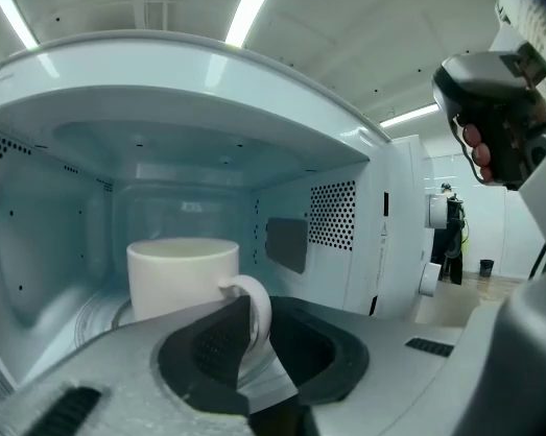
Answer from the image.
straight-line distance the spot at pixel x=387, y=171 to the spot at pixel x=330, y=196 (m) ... 0.062
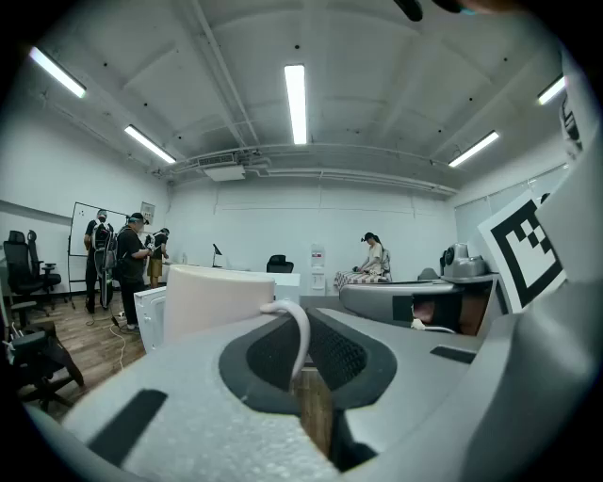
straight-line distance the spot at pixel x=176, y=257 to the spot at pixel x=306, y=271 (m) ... 3.395
